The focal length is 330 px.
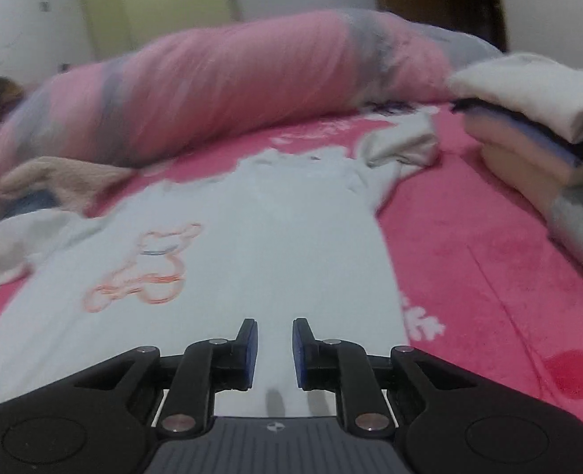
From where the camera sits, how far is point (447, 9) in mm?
1764

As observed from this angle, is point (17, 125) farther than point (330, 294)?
Yes

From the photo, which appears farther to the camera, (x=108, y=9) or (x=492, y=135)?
(x=108, y=9)

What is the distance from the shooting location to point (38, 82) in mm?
1296

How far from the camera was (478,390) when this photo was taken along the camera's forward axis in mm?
65

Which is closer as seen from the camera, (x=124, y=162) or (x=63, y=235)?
(x=63, y=235)

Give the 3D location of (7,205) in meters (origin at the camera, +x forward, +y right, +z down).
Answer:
(0.513, -0.599, -0.074)

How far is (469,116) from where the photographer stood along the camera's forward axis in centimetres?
41.6

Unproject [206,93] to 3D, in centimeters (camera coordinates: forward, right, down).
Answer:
(66.8, -18.4, -31.7)

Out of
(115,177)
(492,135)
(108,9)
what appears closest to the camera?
(492,135)

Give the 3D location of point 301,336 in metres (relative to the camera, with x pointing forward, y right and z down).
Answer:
(0.104, 0.003, 0.032)

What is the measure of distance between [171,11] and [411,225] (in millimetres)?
2173

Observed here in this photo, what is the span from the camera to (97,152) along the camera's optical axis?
0.695 m

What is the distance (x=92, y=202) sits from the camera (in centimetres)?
61.8

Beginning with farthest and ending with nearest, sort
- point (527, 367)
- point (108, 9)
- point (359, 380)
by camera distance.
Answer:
point (108, 9) > point (527, 367) > point (359, 380)

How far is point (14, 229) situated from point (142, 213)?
27.0 cm

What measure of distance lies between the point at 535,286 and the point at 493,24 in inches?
85.99

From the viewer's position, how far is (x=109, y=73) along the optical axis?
0.646 m

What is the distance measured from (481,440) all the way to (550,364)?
18.1 centimetres

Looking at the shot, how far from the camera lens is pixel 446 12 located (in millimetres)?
1777

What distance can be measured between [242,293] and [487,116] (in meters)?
0.374

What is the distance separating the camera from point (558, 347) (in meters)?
0.168

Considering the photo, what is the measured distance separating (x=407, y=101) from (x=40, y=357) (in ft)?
2.992
